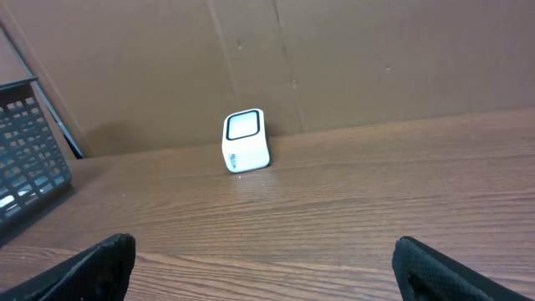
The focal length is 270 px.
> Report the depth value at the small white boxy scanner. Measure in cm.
53 centimeters
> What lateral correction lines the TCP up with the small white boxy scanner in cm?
4 centimeters left
